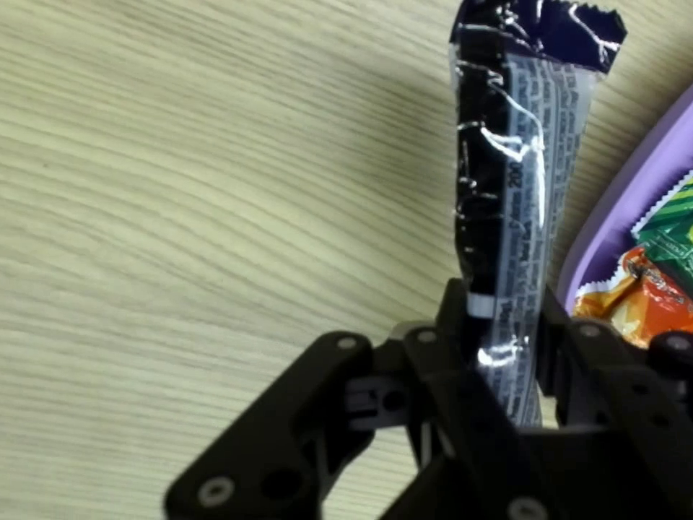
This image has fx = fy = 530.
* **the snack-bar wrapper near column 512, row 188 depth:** 128 mm.
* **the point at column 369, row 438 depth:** 124 mm.
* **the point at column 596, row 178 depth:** 217 mm.
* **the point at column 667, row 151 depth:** 210 mm.
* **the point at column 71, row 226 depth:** 198 mm.
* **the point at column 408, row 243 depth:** 215 mm.
